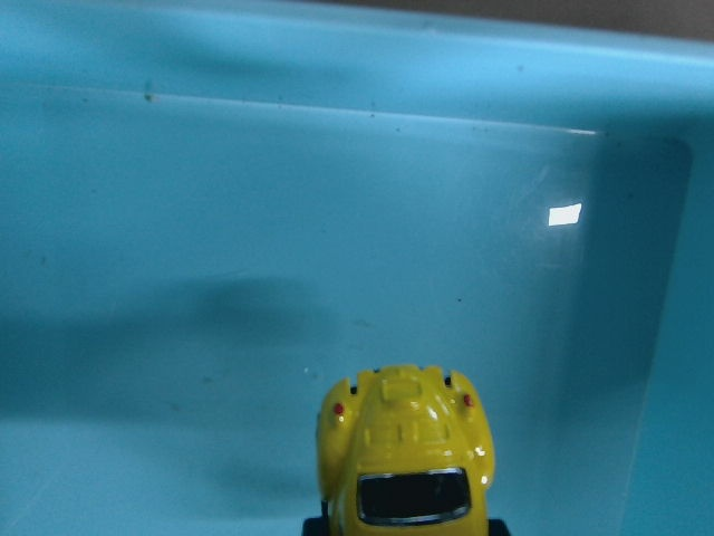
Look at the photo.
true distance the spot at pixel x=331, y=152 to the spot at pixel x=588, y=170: 104 millimeters
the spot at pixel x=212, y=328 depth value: 213 millimeters
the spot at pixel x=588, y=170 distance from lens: 210 millimeters
